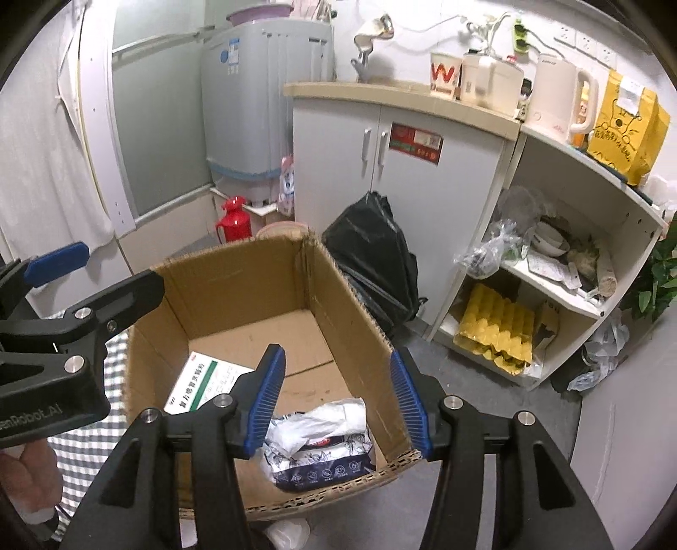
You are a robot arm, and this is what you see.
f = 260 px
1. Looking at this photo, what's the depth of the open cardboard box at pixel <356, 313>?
9.7 in
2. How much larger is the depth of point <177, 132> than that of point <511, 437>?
34.0 in
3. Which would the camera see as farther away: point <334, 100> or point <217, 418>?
point <334, 100>
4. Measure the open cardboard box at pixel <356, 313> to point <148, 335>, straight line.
8.9 in
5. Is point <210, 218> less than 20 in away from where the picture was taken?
no
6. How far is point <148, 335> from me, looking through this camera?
8.9 in
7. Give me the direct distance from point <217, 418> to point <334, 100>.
32.6 in
